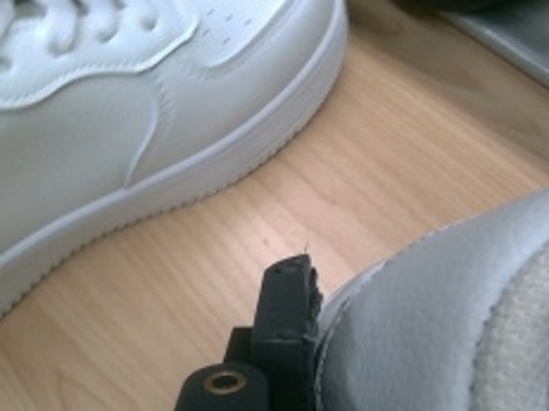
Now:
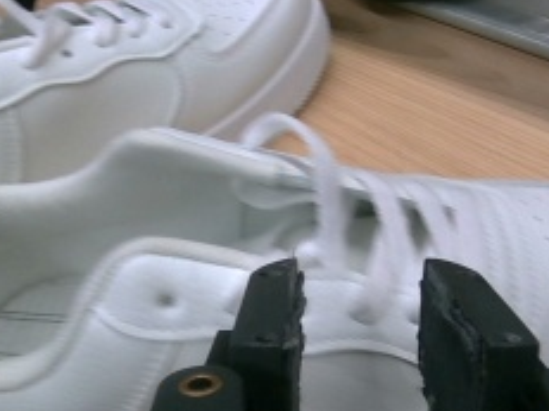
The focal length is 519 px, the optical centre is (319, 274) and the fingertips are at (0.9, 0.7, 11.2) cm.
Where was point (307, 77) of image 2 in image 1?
[315, 96]
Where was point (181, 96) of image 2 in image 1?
[158, 123]
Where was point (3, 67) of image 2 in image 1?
out of view
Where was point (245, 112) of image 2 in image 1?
[228, 144]
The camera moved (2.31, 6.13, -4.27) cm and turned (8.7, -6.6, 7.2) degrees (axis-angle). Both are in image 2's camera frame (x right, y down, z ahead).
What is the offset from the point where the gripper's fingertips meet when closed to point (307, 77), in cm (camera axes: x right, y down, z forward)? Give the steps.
Same point in image 1: (315, 96)
Lens distortion: small
Corrected for the turn = (315, 96) rotated by (-8.7, 6.6, -7.2) degrees = (357, 178)
Disparity in y = 178 - 77 = 101 px
Pixels from centre = 178 - 274 = -96 px
Depth = (focal length * move down - pixels from centre * move ahead) / disparity = (519 * 6.13 - (-96) * (-4.27)) / 101 = (3181.47 - 409.92) / 101 = 2771.55 / 101 = 27.4 cm
Right of the camera = (x - centre x) * depth / focal length = (307 - 319) * 27.4 / 519 = -0.6 cm
Down from the camera = (y - centre y) * depth / focal length = (77 - 274) * 27.4 / 519 = -10.4 cm
Offset = (right, down, depth) - fingertips = (-0.6, -10.4, 27.4) - (0.9, 0.7, 11.2) = (-1.5, -11.1, 16.2) cm
Between the fingers? no
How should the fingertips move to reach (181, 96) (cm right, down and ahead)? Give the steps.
Same point in image 1: (158, 123)
Lens distortion: small
Corrected for the turn = (158, 123) rotated by (-8.7, 6.6, -7.2) degrees = (213, 225)
Disparity in y = 225 - 96 = 129 px
Pixels from centre = 225 - 274 = -49 px
Depth = (focal length * move down - pixels from centre * move ahead) / disparity = (519 * 6.13 - (-49) * (-4.27)) / 129 = (3181.47 - 209.23) / 129 = 2972.24 / 129 = 23.0 cm
Right of the camera = (x - centre x) * depth / focal length = (181 - 319) * 23.0 / 519 = -6.1 cm
Down from the camera = (y - centre y) * depth / focal length = (96 - 274) * 23.0 / 519 = -7.9 cm
Offset = (right, down, depth) - fingertips = (-6.1, -7.9, 23.0) - (0.9, 0.7, 11.2) = (-7.0, -8.6, 11.8) cm
Between the fingers? no
